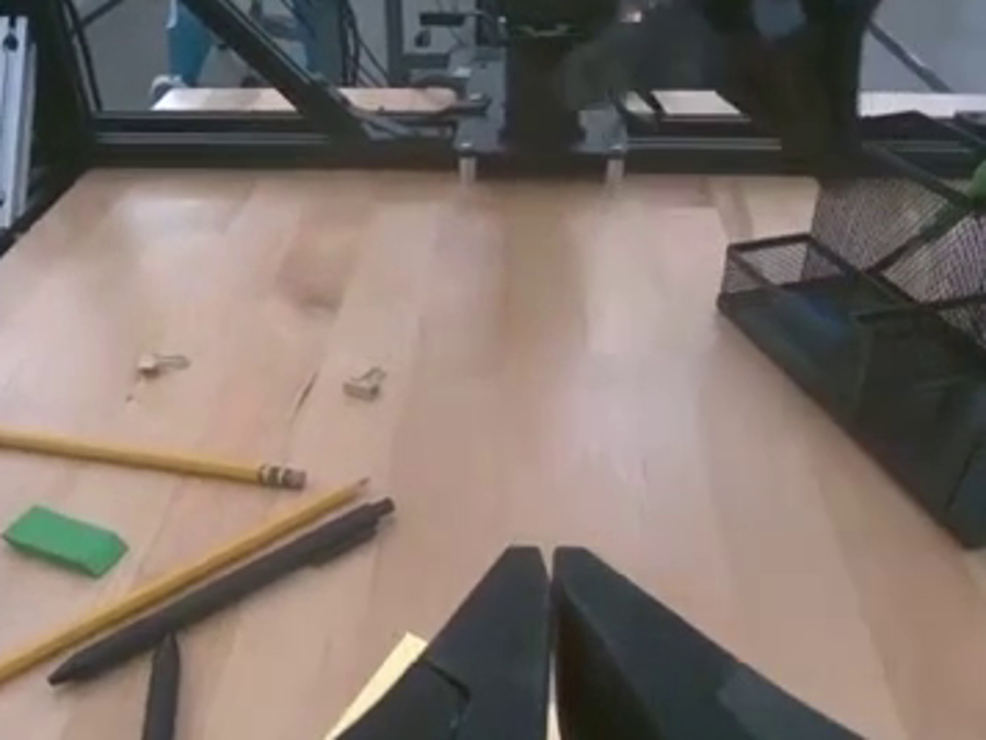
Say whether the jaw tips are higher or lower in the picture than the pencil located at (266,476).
lower
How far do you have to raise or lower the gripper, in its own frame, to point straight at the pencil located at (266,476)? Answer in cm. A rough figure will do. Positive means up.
-10
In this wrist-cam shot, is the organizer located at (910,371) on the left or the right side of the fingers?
right
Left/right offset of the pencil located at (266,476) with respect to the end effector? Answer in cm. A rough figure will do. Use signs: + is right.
-10
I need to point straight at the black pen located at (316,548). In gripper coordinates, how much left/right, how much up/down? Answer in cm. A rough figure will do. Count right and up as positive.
-7, -11
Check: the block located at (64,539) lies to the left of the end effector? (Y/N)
Y
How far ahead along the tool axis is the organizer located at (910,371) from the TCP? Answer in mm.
312
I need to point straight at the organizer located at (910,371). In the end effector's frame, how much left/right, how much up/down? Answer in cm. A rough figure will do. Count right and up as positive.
20, -6
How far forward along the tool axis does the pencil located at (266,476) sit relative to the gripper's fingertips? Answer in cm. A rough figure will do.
27
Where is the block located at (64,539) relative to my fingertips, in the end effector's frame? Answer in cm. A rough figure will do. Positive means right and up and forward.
-18, -11, 23
